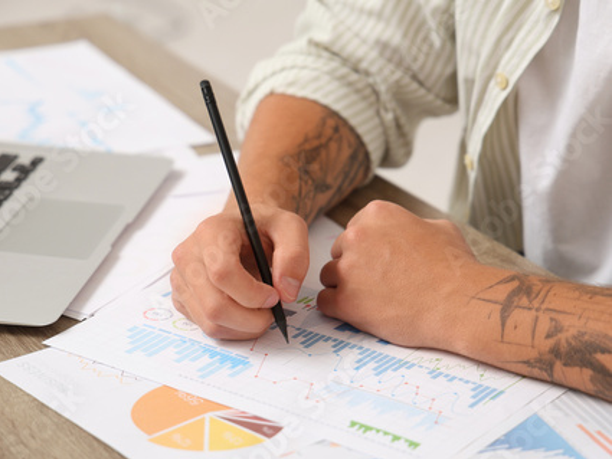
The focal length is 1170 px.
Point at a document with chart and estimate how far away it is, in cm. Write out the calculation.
Pixel: (318, 379)
Endpoints: (51, 340), (530, 413)
Apparent size = √((530 − 51)² + (413 − 340)²) = 485 px
True size ≈ 28.3 cm
Depth = focal length × true size ÷ apparent size = 1170 × 28.3 ÷ 485 = 68.3 cm
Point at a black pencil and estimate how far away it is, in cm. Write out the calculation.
Pixel: (241, 199)
Endpoints: (203, 81), (287, 340)
Apparent size = √((287 − 203)² + (340 − 81)²) = 272 px
True size ≈ 16.8 cm
Depth = focal length × true size ÷ apparent size = 1170 × 16.8 ÷ 272 = 72.3 cm
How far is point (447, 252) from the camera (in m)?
0.740
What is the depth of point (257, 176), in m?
0.853
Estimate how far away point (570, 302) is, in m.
0.695
